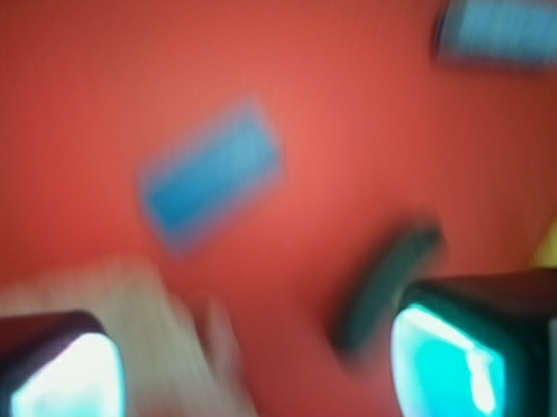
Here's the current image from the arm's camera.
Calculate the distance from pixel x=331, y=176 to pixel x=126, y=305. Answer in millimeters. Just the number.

112

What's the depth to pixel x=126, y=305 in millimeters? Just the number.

164

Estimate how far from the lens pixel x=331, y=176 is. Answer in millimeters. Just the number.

184

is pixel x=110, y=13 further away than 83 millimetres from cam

yes

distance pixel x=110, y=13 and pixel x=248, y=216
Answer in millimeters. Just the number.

117

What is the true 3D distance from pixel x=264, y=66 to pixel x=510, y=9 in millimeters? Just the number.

123

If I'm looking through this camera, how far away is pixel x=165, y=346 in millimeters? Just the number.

165

